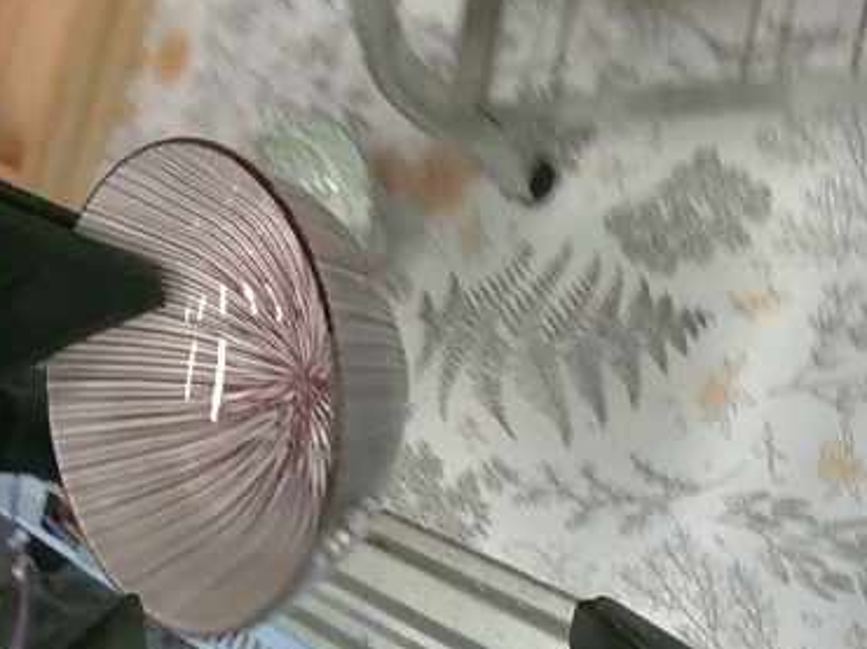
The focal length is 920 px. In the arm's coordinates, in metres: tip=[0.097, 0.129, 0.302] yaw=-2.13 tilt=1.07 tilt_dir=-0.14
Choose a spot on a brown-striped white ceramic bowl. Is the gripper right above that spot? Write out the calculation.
Brown-striped white ceramic bowl: pixel (226, 427)
Spot straight below the gripper: (781, 526)
Error right in the picture: about -0.088 m
Error up in the picture: about 0.032 m
Picture right, in the arm's axes = (cos(yaw), sin(yaw)) = (cos(-2.13), sin(-2.13)) = (-0.531, -0.848)
Picture up, in the arm's axes = (-sin(yaw), cos(yaw)) = (0.848, -0.531)
Move = error right * picture right + error up * picture up = -0.088 * (-0.531, -0.848) + 0.032 * (0.848, -0.531) = (0.074, 0.058) m
Goal = tip + move = (0.097, 0.129) + (0.074, 0.058) = (0.171, 0.187) m
Distance to move = sqrt(0.074^2 + 0.058^2) = 0.094 m
Lined up (within 0.02 m)? 0.094 >= 0.02, so no
